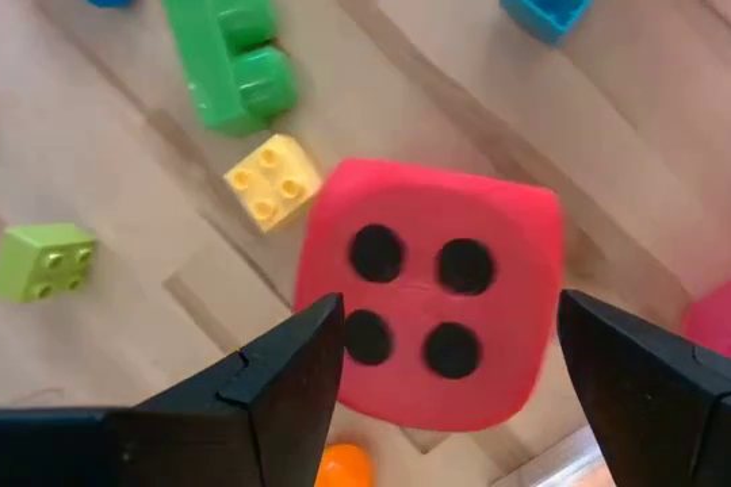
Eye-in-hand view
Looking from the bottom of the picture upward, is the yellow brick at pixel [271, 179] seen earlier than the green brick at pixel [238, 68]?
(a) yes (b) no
a
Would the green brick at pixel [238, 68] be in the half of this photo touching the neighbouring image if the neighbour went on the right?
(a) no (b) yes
a
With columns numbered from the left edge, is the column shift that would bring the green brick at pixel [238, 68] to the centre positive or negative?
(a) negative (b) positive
b
